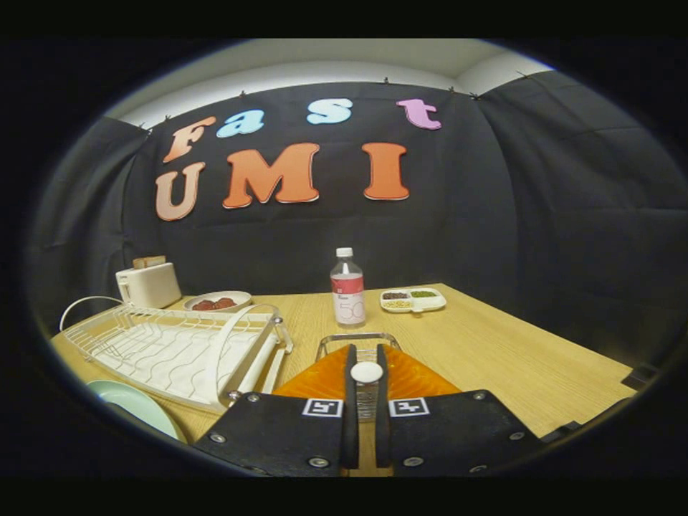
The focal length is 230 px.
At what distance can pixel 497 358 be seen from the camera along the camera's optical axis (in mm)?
263

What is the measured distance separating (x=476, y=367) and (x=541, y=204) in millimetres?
723

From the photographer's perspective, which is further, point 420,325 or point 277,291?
point 277,291

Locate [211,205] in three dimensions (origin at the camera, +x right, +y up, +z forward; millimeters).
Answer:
(-486, 224, 745)

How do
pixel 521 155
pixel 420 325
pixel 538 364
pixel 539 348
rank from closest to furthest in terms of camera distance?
pixel 538 364 < pixel 539 348 < pixel 420 325 < pixel 521 155

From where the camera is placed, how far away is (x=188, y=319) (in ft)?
1.531

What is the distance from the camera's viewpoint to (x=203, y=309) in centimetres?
53.1

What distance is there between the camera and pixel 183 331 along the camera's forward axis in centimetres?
39.4

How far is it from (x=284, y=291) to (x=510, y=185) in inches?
37.61

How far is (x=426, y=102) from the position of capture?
0.725 metres

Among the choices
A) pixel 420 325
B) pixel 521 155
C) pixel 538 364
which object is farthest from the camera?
pixel 521 155

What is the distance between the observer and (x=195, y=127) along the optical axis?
28.85 inches

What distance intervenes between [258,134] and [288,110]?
165 millimetres

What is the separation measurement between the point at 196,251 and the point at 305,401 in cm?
87.0

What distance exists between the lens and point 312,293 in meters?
0.761

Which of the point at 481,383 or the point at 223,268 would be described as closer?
the point at 481,383

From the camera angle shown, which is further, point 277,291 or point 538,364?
point 277,291

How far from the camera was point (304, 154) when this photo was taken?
0.735 metres

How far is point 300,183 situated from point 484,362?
2.456 ft

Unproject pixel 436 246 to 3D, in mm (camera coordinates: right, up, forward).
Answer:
(315, 49, 757)

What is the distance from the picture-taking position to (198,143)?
736 mm

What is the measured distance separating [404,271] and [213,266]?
0.674 meters

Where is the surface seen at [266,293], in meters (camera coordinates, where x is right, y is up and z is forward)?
(-0.263, -0.136, 0.760)
